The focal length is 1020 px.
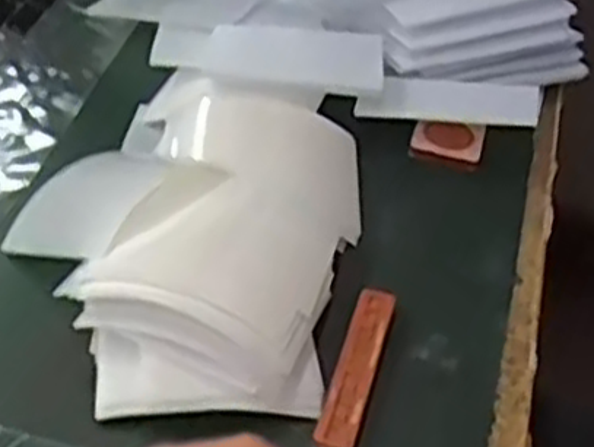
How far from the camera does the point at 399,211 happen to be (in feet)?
1.290

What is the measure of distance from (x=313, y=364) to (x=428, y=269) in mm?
63

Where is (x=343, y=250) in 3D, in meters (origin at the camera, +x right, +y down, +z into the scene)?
(0.017, 0.010, 0.377)

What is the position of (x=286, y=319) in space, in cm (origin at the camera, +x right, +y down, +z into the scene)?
(-0.3, 3.0, 32.2)

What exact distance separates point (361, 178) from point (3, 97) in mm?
159

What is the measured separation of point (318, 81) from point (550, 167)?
0.105 metres

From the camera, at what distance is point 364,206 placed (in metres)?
0.393

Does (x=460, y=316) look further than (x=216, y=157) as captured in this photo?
No

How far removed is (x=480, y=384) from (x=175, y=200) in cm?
12.1

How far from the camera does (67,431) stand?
1.017 feet

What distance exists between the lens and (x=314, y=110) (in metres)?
0.421

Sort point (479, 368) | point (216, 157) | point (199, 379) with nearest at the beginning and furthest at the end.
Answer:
point (199, 379)
point (479, 368)
point (216, 157)

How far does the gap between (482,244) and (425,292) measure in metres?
0.039

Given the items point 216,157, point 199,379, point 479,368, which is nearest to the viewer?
point 199,379

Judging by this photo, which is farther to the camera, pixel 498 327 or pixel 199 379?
pixel 498 327

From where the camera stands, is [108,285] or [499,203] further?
[499,203]

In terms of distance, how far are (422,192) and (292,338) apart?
4.40 inches

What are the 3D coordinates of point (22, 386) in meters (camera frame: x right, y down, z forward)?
(-0.085, 0.051, 0.322)

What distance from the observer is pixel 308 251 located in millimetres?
360

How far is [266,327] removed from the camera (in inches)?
12.39

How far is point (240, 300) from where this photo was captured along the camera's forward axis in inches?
12.58

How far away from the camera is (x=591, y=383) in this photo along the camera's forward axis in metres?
1.502

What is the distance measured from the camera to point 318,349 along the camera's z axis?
1.111 ft
